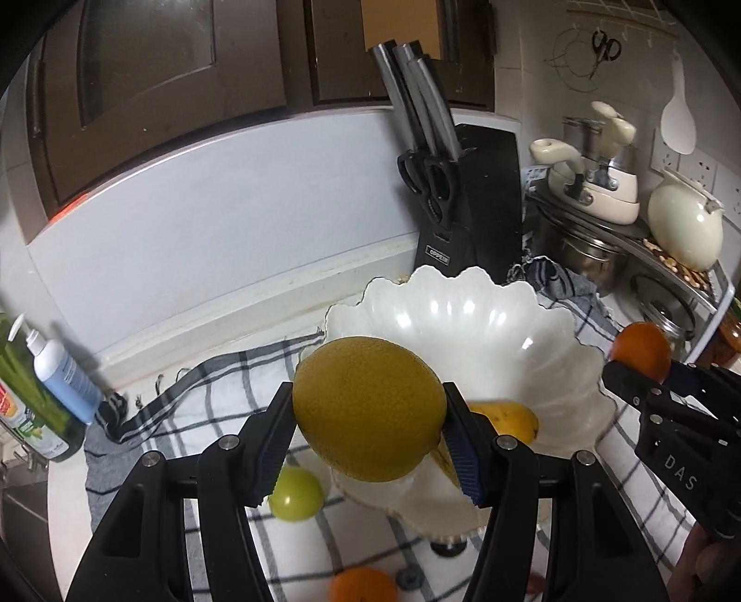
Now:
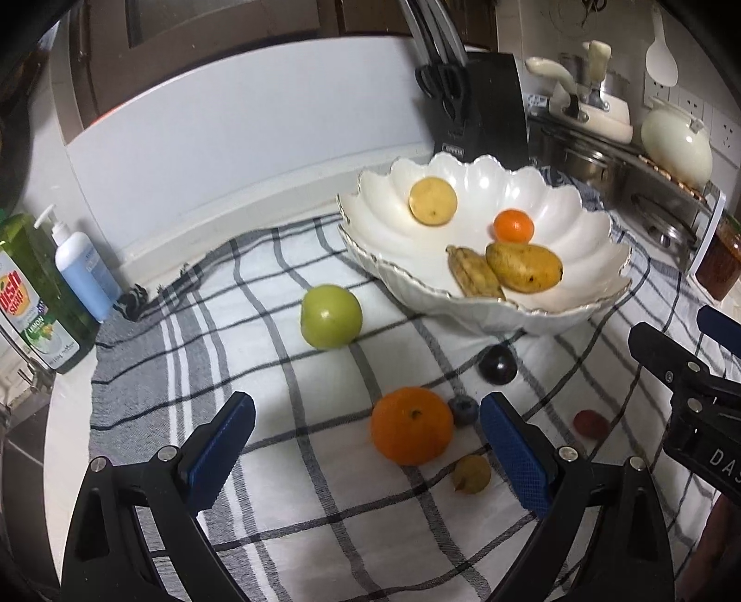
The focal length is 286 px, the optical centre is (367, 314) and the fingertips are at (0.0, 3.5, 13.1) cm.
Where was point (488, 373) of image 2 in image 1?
[438, 549]
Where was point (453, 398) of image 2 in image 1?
[401, 570]
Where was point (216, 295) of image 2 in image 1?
[189, 428]
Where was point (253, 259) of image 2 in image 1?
[222, 390]
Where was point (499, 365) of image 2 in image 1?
[448, 546]
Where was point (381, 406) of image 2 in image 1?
[335, 587]
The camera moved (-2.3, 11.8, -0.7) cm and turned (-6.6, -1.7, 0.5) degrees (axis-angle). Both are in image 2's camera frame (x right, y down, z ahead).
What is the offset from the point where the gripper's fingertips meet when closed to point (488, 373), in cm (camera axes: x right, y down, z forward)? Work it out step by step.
Match in image 1: (438, 549)
Lens distortion: too large to triangulate
Depth ≈ 17.9 cm
Right of the camera ≈ 8.2 cm
Down from the camera ≈ 4.0 cm
Offset = (right, down, depth) - fingertips = (8.2, 4.0, 17.9) - (0.0, 3.5, 13.1) = (8.2, 0.5, 4.8) cm
Between the fingers? no
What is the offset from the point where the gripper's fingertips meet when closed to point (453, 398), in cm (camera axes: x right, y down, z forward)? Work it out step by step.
Match in image 1: (401, 570)
Lens distortion: too large to triangulate
Depth ≈ 17.3 cm
Right of the camera ≈ 5.6 cm
Down from the camera ≈ 5.5 cm
Offset = (right, down, depth) - fingertips = (5.6, 5.5, 17.3) - (0.0, 3.5, 13.1) = (5.6, 2.0, 4.2) cm
Between the fingers? no
